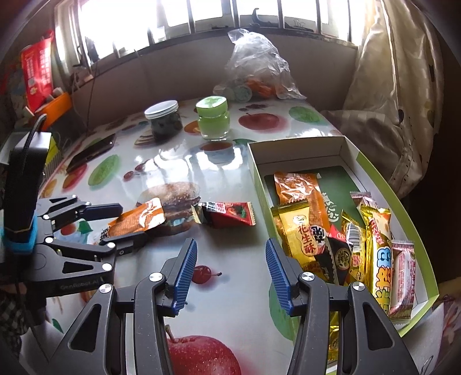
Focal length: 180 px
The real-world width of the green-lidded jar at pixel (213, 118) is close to 0.053 metres.
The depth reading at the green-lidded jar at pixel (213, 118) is 0.268 metres.
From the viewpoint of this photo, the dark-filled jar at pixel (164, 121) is 0.304 metres away.
